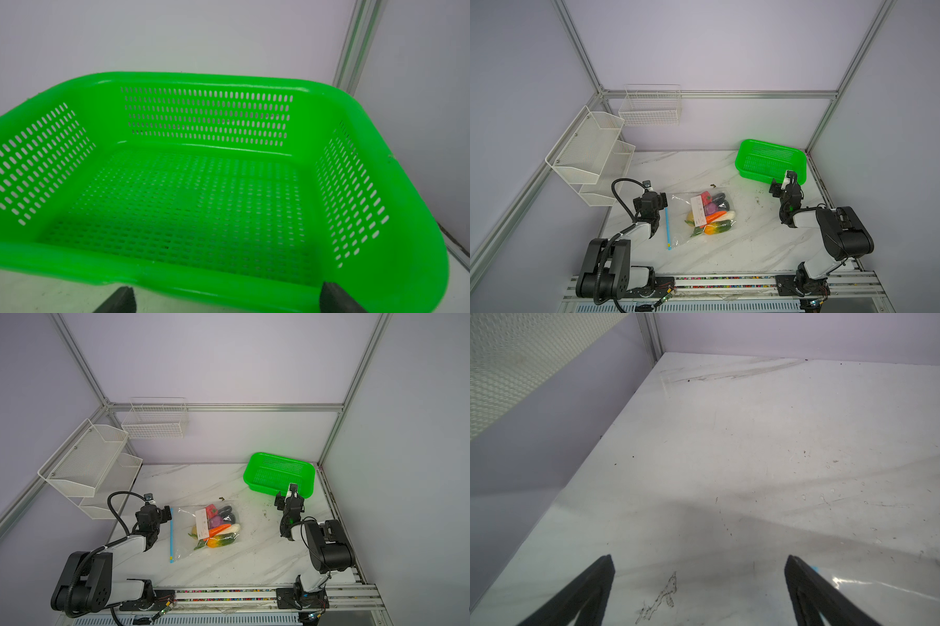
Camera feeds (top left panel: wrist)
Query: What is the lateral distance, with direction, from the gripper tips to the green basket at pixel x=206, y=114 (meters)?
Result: Left 0.019 meters
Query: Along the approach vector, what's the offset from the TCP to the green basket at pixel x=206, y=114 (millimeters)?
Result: 222 millimeters
